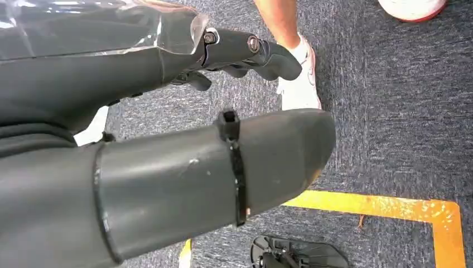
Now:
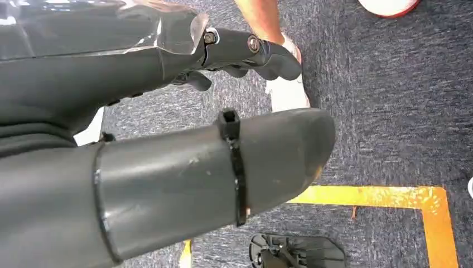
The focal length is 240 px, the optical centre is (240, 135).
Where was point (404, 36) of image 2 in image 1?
[425, 42]
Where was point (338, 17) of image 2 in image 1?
[356, 18]
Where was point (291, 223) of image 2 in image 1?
[295, 228]
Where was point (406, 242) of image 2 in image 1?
[413, 255]
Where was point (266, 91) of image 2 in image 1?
[277, 92]
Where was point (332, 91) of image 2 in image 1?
[346, 95]
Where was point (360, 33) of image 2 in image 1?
[378, 36]
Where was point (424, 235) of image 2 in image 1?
[433, 250]
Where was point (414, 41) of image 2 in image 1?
[435, 48]
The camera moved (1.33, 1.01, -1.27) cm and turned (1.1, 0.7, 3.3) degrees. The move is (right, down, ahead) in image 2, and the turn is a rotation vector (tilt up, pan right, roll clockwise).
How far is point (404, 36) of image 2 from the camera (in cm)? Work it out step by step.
Same point in image 1: (425, 42)
Lens distortion: small
Corrected for the turn = (425, 42) rotated by (-1.1, -0.7, -3.3) degrees = (414, 38)
Disparity in x = 414 - 404 = 10 px
Pixels from centre = 414 - 240 = 174 px
Depth = (focal length * move right - pixels from centre * move ahead) / disparity = (240 * 1.33 - 174 * (-1.27)) / 10 = (319.2 - (-220.98)) / 10 = 540.18 / 10 = 54.0 cm
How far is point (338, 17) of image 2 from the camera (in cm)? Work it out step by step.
Same point in image 1: (356, 18)
Lens distortion: small
Corrected for the turn = (356, 18) rotated by (-1.1, -0.7, -3.3) degrees = (345, 18)
Disparity in x = 345 - 338 = 7 px, too small to triangulate
Depth by eye ~ 63.3 cm
